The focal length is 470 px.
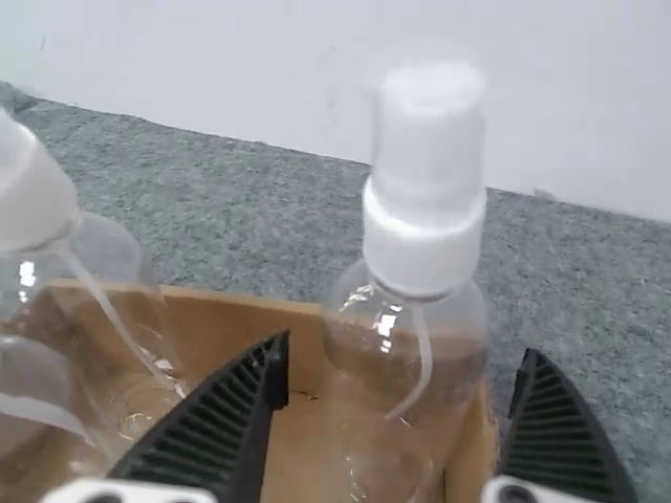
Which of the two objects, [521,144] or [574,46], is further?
[521,144]

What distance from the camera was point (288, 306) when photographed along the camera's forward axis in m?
0.166

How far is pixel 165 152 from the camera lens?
328 millimetres

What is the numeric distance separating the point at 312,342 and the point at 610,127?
206 millimetres

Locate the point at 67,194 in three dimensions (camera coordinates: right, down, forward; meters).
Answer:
(-0.064, -0.013, 0.110)

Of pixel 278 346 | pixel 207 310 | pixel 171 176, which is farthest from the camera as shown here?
pixel 171 176

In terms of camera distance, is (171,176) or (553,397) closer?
(553,397)

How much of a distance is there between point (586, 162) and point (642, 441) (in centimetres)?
15.7

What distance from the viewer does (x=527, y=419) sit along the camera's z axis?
0.302 ft

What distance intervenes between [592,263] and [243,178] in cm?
21.4

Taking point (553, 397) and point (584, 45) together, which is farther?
point (584, 45)

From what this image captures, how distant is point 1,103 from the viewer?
366 mm

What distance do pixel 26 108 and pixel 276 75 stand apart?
21.3cm

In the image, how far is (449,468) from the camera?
16.0 cm

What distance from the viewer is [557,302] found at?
0.779ft

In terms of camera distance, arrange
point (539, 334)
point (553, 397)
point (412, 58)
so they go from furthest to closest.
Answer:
1. point (412, 58)
2. point (539, 334)
3. point (553, 397)

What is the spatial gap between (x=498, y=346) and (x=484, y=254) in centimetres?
6.1

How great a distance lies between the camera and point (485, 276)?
0.814ft

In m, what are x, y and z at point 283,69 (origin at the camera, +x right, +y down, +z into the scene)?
(-0.038, -0.113, 0.293)

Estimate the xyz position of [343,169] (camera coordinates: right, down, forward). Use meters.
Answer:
(-0.001, -0.056, 0.319)

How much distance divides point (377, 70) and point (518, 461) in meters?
0.240

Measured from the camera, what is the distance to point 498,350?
0.215m

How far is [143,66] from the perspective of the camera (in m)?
0.323
